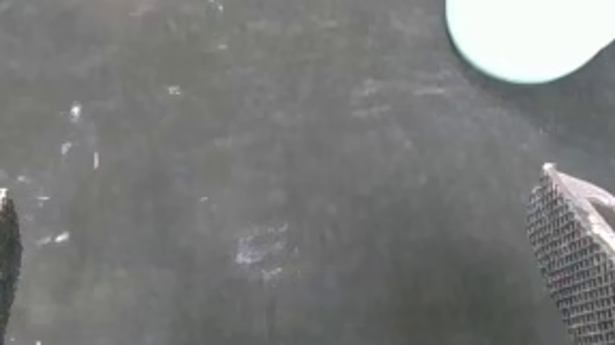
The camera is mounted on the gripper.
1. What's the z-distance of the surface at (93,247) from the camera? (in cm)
24.2 centimetres
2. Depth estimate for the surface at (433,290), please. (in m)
0.248 metres
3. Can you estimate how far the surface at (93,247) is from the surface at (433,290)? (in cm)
12.2 centimetres
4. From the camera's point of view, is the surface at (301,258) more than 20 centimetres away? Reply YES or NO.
YES
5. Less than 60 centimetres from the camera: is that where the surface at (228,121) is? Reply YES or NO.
YES
